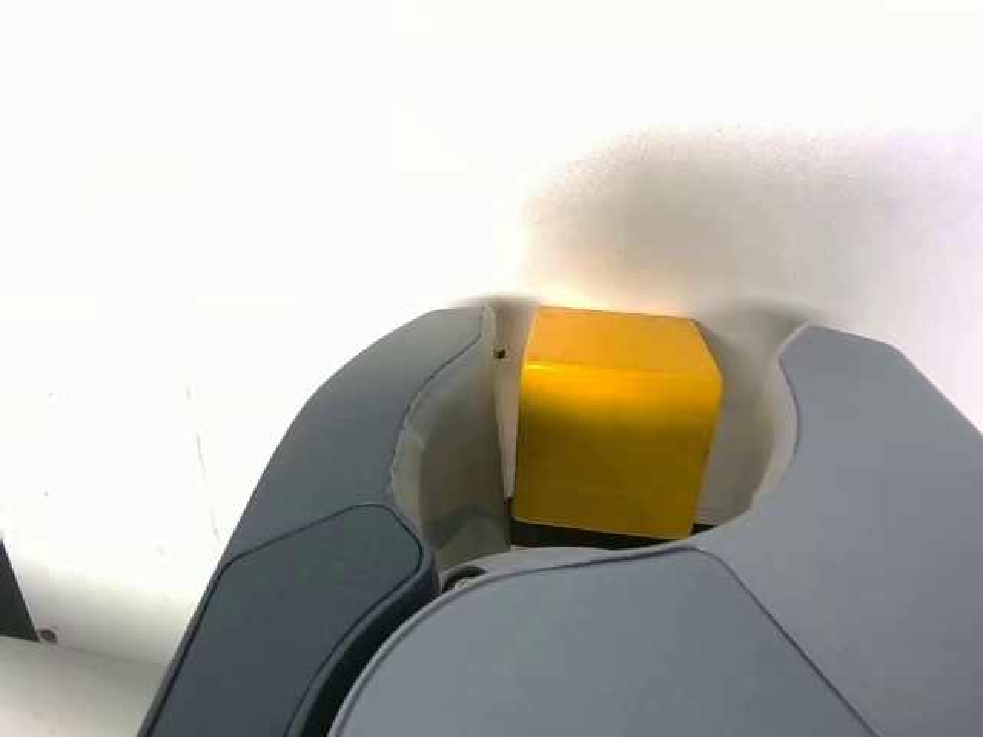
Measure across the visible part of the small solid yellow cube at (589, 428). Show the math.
Actual size ≈ 3.8 cm
Edges: (516, 424), (713, 436)
Size in the image = √((713 - 516)² + (436 - 424)²) = 197 px
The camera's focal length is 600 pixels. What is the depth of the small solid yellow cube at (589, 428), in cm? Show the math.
Depth = focal length · actual size / size in the image = 600 · 3.8 / 197 = 11.6 cm
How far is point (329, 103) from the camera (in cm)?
14.6
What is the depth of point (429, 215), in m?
0.153
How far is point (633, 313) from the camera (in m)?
0.152
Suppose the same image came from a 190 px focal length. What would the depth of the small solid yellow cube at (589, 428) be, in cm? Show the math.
Depth = focal length · actual size / size in the image = 190 · 3.8 / 197 = 3.7 cm
